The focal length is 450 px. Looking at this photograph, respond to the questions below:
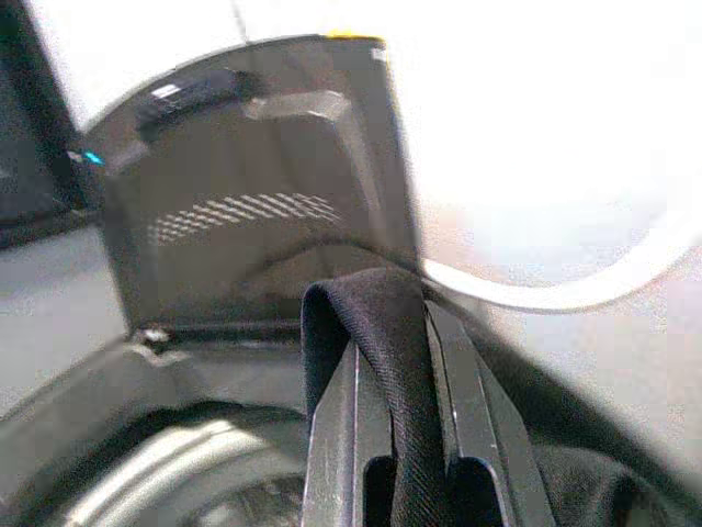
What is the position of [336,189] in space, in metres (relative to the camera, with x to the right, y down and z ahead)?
(-0.013, -0.061, 0.406)

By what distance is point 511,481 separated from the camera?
6.3 centimetres

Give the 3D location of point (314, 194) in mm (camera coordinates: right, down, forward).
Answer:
(-34, -58, 421)

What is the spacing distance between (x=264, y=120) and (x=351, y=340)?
359 millimetres

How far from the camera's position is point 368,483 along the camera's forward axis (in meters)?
0.07

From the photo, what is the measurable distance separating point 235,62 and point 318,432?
400mm

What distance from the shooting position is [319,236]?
0.44m

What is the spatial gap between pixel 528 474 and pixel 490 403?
0.01m

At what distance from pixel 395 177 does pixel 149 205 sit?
0.31 metres

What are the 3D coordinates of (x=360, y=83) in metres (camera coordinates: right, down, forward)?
(0.008, -0.138, 0.357)

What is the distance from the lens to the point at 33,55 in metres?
0.68

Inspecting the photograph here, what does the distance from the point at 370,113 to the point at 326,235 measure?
12.5 cm

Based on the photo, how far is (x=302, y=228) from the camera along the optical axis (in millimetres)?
446

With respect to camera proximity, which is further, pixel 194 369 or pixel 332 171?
pixel 194 369

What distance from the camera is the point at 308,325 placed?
0.316ft

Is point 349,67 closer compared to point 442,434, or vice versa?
point 442,434

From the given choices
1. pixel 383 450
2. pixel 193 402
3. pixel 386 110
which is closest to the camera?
pixel 383 450

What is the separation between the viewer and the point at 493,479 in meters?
0.06

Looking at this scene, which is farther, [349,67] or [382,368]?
[349,67]

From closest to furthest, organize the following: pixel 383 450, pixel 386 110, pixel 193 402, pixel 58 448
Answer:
pixel 383 450 < pixel 386 110 < pixel 58 448 < pixel 193 402

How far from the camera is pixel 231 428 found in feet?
1.80

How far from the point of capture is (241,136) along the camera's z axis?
0.43m

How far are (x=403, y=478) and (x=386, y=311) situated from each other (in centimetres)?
3.3
